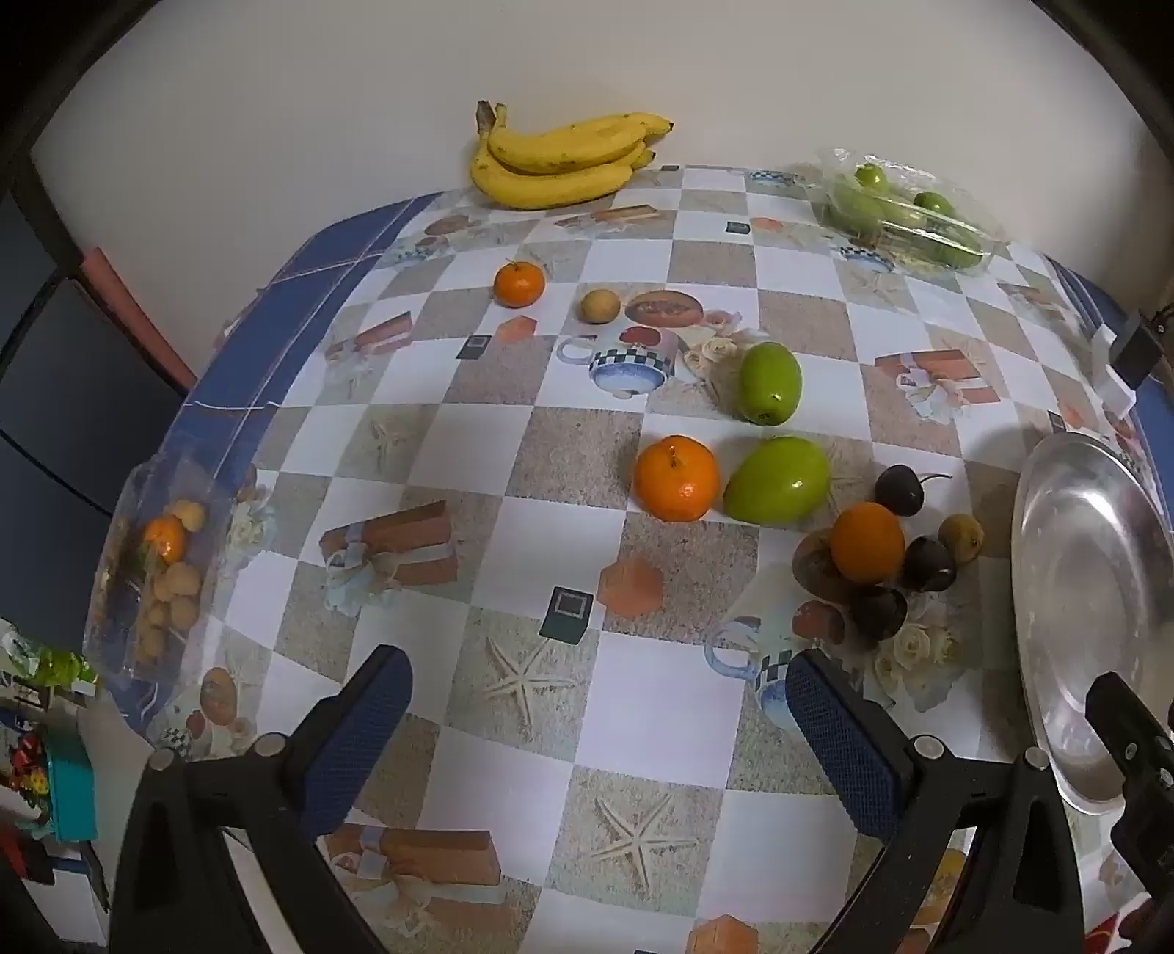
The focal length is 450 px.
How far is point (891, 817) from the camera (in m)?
0.053
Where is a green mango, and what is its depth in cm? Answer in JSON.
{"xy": [784, 478], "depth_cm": 18.5}
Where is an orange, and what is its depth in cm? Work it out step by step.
Position in the image: (674, 481)
Edge pixels: (633, 478), (720, 478)
Span in pixels = 720 - 633 = 87 px
Real span ~ 3.9 cm
Depth = focal length * real span / span in pixels = 450 * 3.9 / 87 = 20.2 cm
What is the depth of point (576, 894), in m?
0.146
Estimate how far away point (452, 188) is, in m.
0.458
